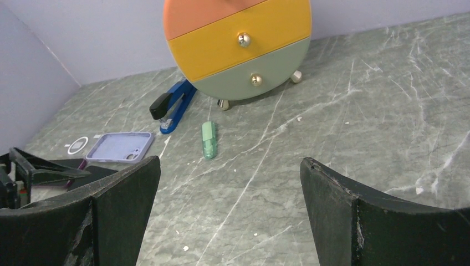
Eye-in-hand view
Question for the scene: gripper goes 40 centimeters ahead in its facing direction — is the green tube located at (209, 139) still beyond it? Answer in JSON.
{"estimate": false}

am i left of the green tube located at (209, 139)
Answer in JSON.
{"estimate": false}

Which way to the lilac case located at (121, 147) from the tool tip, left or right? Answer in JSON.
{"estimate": "left"}

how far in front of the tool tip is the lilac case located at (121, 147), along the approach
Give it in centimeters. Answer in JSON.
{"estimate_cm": 22.8}

